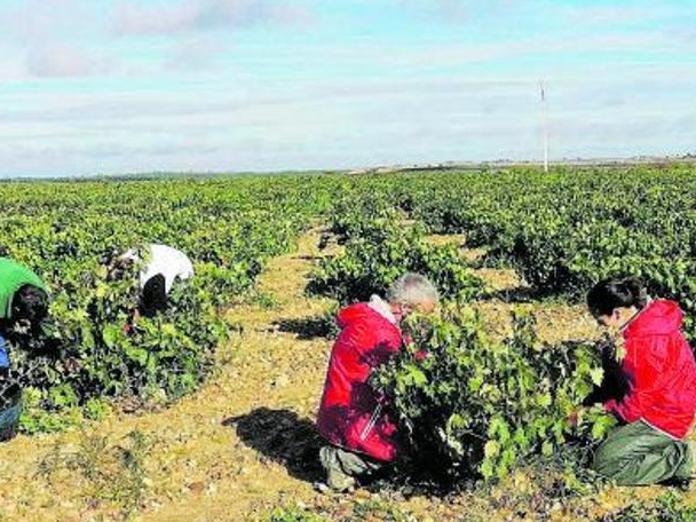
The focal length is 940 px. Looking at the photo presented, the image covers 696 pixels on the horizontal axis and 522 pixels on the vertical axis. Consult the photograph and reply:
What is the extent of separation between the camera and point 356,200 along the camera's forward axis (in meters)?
32.9

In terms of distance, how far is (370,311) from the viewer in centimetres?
601

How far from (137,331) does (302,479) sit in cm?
231

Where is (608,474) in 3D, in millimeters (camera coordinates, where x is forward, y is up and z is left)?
(6132, -1393, -1699)

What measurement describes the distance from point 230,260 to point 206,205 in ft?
67.0

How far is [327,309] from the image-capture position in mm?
11610

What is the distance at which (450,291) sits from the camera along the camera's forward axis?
11.7 m

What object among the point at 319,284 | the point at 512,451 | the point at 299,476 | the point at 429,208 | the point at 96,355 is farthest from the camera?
the point at 429,208

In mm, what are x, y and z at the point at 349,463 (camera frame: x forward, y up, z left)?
(6164, -1327, -11)

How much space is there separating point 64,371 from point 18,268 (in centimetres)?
105

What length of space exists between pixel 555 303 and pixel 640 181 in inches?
1194

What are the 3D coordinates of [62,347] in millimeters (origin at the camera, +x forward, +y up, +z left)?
(7906, -730, 2412)

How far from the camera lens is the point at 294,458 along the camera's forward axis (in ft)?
22.7

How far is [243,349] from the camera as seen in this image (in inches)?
413

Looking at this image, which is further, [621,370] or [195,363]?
[195,363]

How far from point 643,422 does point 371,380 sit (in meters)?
1.81

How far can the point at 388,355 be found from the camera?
594 cm

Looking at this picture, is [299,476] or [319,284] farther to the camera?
[319,284]

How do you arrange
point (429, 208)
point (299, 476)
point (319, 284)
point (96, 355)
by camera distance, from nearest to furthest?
point (299, 476) < point (96, 355) < point (319, 284) < point (429, 208)

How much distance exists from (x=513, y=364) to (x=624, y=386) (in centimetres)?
98

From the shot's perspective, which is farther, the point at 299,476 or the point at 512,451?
the point at 299,476

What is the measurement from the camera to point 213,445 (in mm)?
7307

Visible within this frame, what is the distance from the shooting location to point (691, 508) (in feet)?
17.9
